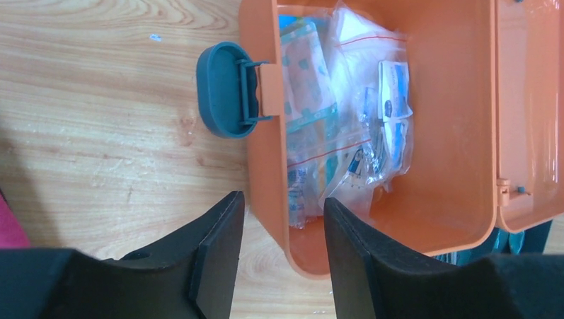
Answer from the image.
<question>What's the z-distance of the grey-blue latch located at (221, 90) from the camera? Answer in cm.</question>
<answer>14.9 centimeters</answer>
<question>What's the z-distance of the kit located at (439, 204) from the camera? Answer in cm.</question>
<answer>25.2 centimeters</answer>
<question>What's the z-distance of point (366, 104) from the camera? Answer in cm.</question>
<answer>24.7 centimeters</answer>
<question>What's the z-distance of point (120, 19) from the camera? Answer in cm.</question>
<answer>25.0 centimeters</answer>
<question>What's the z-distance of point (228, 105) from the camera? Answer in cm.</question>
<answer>15.3 centimeters</answer>
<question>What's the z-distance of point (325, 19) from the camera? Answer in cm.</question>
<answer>25.8 centimeters</answer>
